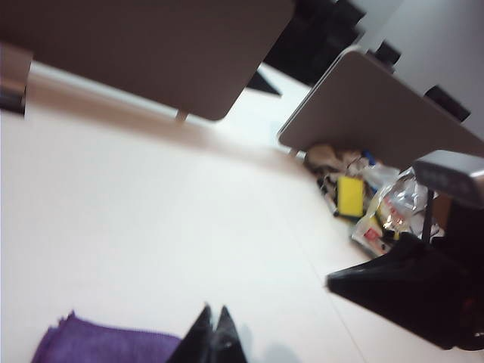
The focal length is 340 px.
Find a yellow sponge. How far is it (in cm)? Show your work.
Position in the image: (350, 187)
Opposite edges: (350, 177), (350, 215)
Size in the image = 215 - 177 = 38 px
Actual size ≈ 10.8 cm
Depth = focal length · actual size / size in the image = 340 · 10.8 / 38 = 96.6 cm
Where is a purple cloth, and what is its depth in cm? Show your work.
Position in the image: (78, 340)
Opposite edges: (43, 337), (177, 337)
Size in the image = 177 - 43 = 134 px
Actual size ≈ 13.6 cm
Depth = focal length · actual size / size in the image = 340 · 13.6 / 134 = 34.5 cm
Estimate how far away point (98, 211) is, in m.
0.498
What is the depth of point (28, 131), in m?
0.527
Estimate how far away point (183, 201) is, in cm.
61.9
